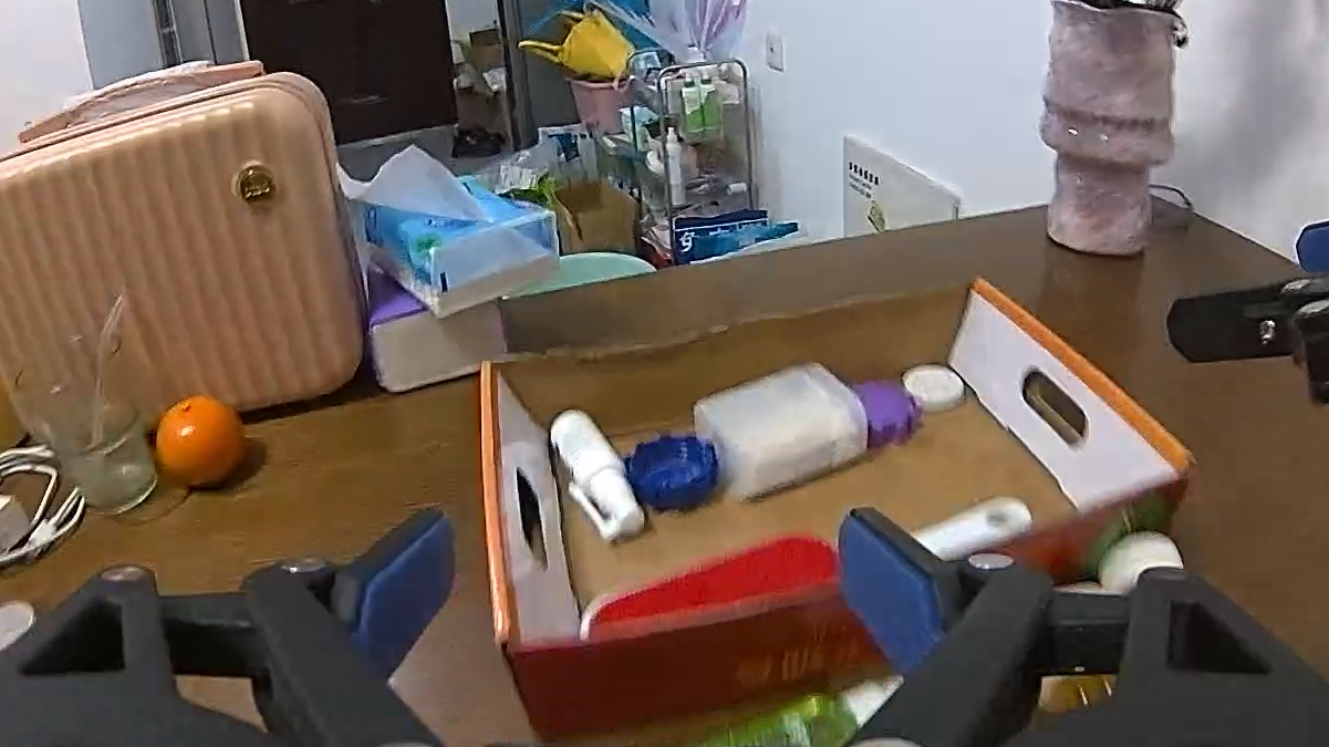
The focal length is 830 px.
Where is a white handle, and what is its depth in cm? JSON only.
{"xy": [978, 528], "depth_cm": 33.9}
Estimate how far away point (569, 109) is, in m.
3.14
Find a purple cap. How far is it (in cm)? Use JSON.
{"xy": [886, 413], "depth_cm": 49.8}
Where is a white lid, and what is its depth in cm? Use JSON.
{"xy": [934, 386], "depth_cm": 53.3}
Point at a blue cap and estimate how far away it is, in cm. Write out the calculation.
Pixel: (673, 467)
Edge pixels: (627, 480), (720, 465)
Span in pixels = sqrt((720 - 627)**2 + (480 - 465)**2) = 94 px
Real span ~ 5.3 cm
Depth = focal length * real span / span in pixels = 830 * 5.3 / 94 = 46.8 cm
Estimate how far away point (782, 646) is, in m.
0.32
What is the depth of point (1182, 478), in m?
0.33
